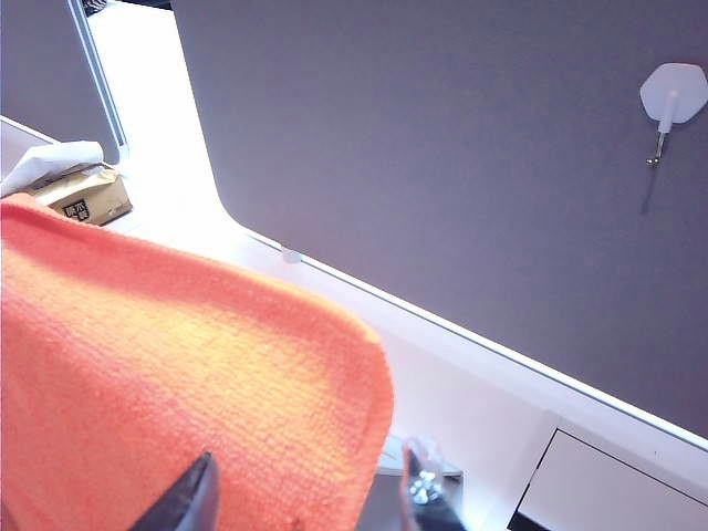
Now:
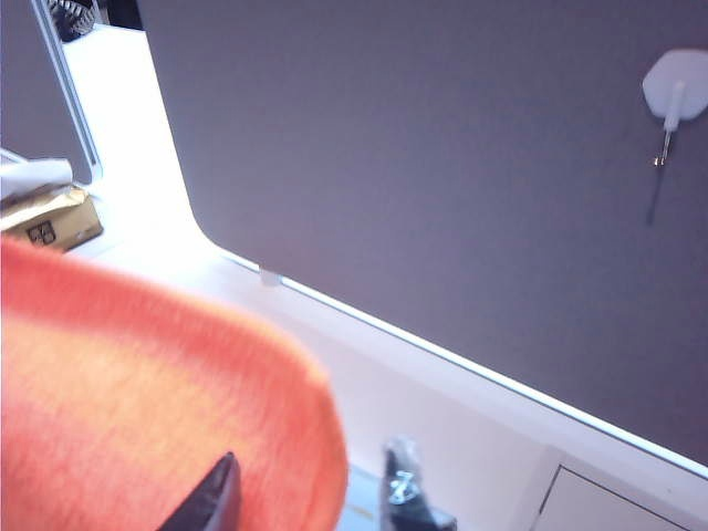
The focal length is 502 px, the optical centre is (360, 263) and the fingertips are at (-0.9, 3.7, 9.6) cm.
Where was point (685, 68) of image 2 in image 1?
[678, 78]
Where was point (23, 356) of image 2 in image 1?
[124, 321]
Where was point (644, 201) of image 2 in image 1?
[639, 195]
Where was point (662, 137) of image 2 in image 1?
[656, 138]
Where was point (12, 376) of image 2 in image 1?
[119, 336]
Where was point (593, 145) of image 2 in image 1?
[595, 143]
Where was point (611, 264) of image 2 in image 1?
[608, 251]
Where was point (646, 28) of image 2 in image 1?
[644, 42]
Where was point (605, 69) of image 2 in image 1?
[607, 76]
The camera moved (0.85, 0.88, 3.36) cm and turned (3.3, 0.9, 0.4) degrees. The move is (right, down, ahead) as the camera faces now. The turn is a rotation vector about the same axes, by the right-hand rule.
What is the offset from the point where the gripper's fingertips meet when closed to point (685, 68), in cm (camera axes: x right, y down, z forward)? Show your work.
Same point in image 1: (678, 78)
Lens distortion: small
Without the rotation = (678, 78) rotated by (-3.3, -0.9, -0.4) degrees = (660, 110)
Shift in y = 110 − 68 = 42 px
Pixels from centre = 110 − 263 = -153 px
Depth = (focal length × move down − pixels from centre × move ahead) / shift = (502 × 0.88 − (-153) × 3.36) / 42 = (441.76 − (-514.08)) / 42 = 955.84 / 42 = 22.8 cm
Right of the camera = (x − centre x) × depth / focal length = (685 − 360) × 22.8 / 502 = 14.8 cm
Down from the camera = (y − centre y) × depth / focal length = (68 − 263) × 22.8 / 502 = -8.9 cm
From the fingertips = (right, down, depth) − fingertips = (14.8, -8.9, 22.8) − (-0.9, 3.7, 9.6) = (15.7, -12.6, 13.2) cm
Between the fingers? no
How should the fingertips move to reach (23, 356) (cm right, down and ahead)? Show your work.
Same point in image 1: (124, 321)
Lens distortion: small
Without the rotation = (124, 321) rotated by (-3.3, -0.9, -0.4) degrees = (113, 353)
Shift in x = 113 − 23 = 90 px
Pixels from centre = 113 − 360 = -247 px
Depth = (focal length × move right − pixels from centre × move ahead) / shift = (502 × 0.85 − (-247) × 3.36) / 90 = (426.7 − (-829.92)) / 90 = 1256.62 / 90 = 14.0 cm
Right of the camera = (x − centre x) × depth / focal length = (23 − 360) × 14.0 / 502 = -9.4 cm
Down from the camera = (y − centre y) × depth / focal length = (356 − 263) × 14.0 / 502 = 2.6 cm
From the fingertips = (right, down, depth) − fingertips = (-9.4, 2.6, 14.0) − (-0.9, 3.7, 9.6) = (-8.5, -1.1, 4.4) cm
Between the fingers? no
